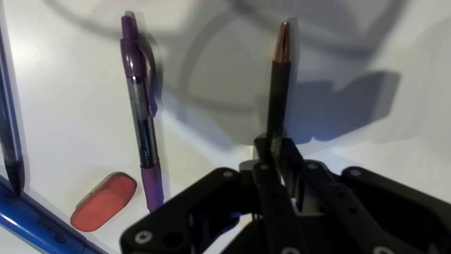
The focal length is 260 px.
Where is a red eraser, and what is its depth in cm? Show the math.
Pixel: (104, 201)
Endpoints: (92, 190), (114, 215)
Size in the image = √((114 − 92)² + (215 − 190)²) = 33 px
Physical size ≈ 2.4 cm
Distance = focal length × physical size / size in the image = 260 × 2.4 / 33 = 18.9 cm
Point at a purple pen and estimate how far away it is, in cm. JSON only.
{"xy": [142, 120], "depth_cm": 15.9}
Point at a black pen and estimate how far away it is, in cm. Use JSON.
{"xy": [279, 95], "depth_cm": 15.4}
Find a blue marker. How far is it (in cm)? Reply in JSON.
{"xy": [39, 222], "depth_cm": 19.3}
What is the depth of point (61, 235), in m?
0.204
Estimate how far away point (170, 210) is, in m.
0.096
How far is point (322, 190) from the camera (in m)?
0.101
